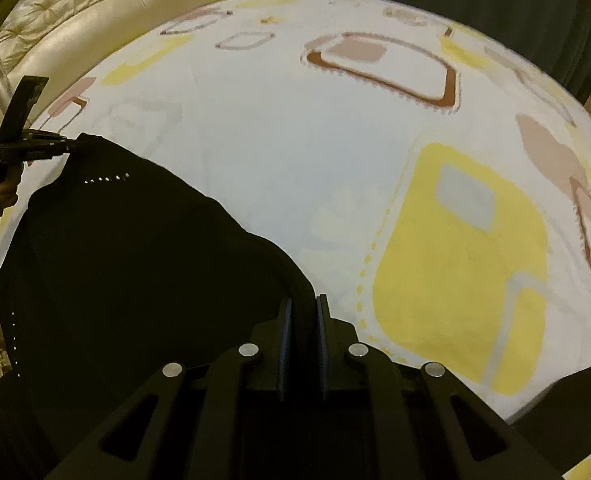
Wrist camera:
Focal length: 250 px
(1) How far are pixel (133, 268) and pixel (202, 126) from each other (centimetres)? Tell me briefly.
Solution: Looks like 16.9 cm.
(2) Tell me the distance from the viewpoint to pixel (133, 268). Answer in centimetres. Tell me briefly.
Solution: Close to 14.2 cm.
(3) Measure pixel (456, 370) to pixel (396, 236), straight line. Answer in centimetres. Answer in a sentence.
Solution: It comes to 10.5 cm.
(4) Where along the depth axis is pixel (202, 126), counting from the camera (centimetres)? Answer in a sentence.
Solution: I'd say 23.5 cm.
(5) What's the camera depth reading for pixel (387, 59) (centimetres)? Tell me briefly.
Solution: 30.2 cm.
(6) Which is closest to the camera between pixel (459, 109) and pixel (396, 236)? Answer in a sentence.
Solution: The nearer one is pixel (396, 236).
